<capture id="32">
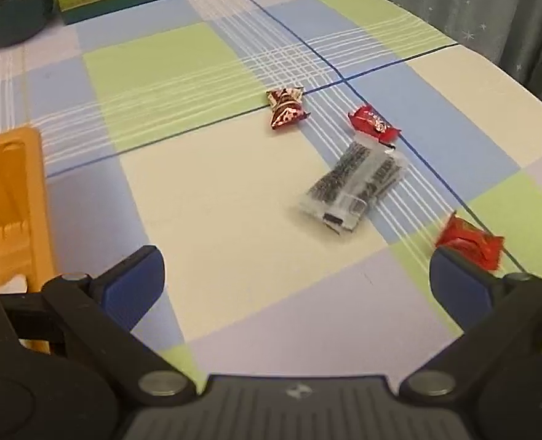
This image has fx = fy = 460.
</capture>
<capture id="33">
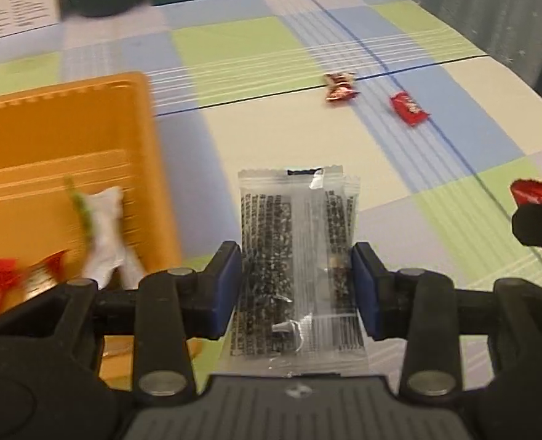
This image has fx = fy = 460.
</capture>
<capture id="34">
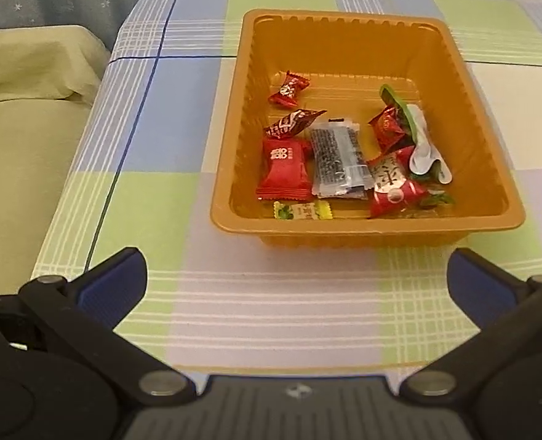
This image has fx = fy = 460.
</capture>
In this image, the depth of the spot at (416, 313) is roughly 31.9 cm.
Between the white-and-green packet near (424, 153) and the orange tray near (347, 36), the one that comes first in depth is the white-and-green packet.
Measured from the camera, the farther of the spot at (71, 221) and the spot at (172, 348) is the spot at (71, 221).
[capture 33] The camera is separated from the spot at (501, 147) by 42.4 cm.
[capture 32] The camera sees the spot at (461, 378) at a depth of 6.4 cm.
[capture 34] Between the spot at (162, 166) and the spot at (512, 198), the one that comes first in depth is the spot at (512, 198).
